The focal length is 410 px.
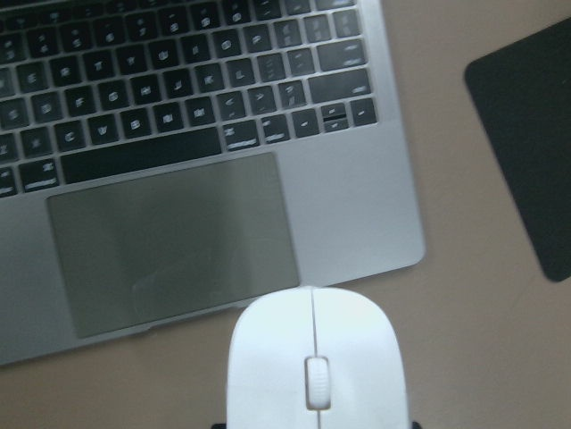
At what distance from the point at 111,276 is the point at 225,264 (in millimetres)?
69

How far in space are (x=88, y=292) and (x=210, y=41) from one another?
0.17m

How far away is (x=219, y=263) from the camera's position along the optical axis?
25.6 cm

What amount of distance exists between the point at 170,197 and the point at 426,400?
0.22 meters

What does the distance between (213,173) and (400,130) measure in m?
0.12

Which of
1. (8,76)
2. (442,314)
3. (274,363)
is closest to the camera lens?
(274,363)

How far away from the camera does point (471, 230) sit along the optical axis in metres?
0.28

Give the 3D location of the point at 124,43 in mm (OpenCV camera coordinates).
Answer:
(-96, -103, 248)

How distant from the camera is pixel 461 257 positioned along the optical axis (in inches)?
11.13

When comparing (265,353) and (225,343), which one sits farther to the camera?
(225,343)

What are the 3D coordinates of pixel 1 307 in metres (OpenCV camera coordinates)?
(-0.169, 0.054, 0.245)

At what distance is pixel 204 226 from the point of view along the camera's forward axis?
0.833 ft

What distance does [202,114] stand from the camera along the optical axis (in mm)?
252

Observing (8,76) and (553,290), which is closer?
(8,76)

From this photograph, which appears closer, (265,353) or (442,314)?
(265,353)

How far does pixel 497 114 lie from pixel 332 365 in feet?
0.77

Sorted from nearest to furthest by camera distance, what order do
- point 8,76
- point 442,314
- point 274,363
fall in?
point 274,363 < point 8,76 < point 442,314

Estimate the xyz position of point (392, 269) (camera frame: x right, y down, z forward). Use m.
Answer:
(0.070, 0.035, 0.270)

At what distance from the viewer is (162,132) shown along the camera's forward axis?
0.821ft

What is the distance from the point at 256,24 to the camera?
256 millimetres

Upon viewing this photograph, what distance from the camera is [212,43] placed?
0.829 feet

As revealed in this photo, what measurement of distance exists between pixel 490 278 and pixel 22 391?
309 mm

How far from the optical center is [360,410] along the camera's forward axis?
121mm
